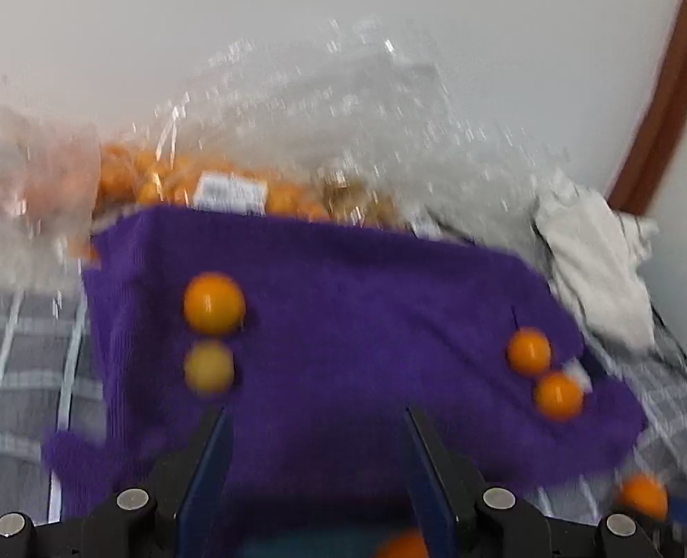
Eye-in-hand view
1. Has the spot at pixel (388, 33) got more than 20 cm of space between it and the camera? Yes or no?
Yes.
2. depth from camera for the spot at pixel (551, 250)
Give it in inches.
About 17.9 in.
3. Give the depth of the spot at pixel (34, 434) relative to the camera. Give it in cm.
I'd estimate 14.8 cm.
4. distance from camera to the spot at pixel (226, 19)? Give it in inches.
About 13.3 in.
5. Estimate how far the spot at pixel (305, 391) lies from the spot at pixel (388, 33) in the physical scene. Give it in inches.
About 14.5 in apart.
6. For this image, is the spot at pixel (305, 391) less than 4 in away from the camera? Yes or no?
No.
